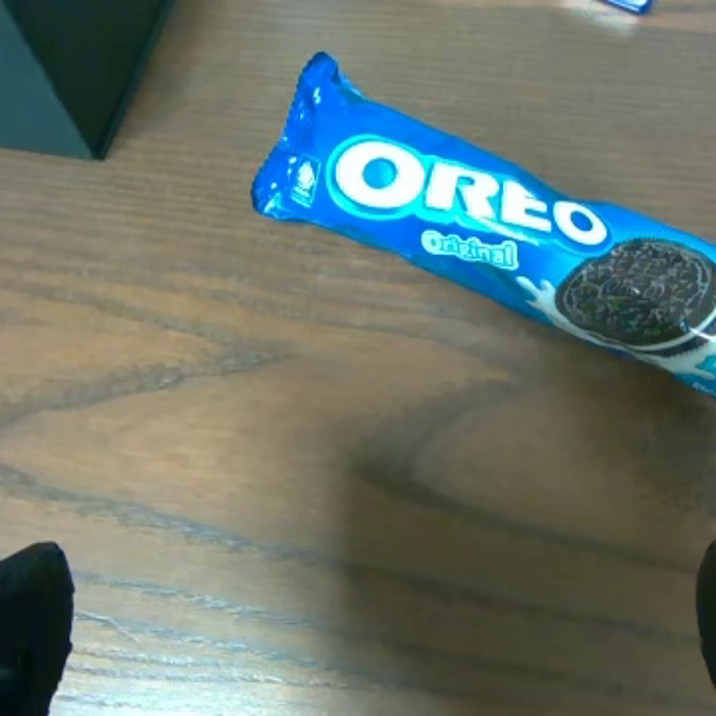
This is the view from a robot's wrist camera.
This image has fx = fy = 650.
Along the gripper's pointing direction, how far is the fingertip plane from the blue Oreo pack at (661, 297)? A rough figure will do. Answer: Still 10 cm.
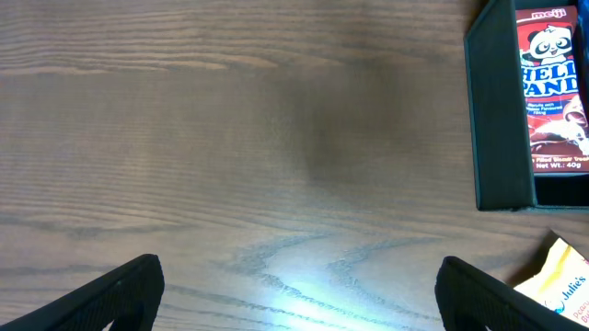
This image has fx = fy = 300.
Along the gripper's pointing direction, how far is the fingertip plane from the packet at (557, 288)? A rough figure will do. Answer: Still 11 cm.
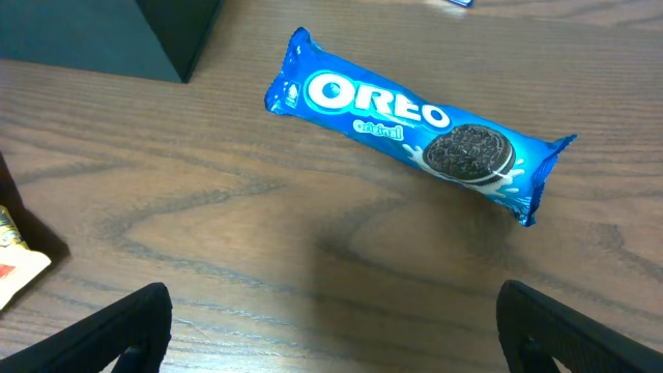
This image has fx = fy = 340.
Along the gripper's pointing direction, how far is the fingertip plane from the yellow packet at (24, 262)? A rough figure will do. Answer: Still 8 cm.
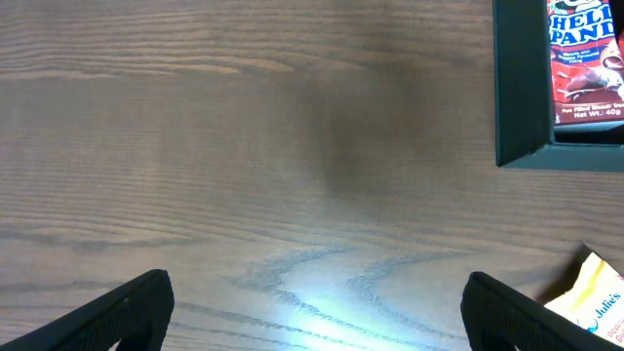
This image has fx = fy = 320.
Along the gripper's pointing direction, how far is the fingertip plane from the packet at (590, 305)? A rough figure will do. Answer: Still 11 cm.
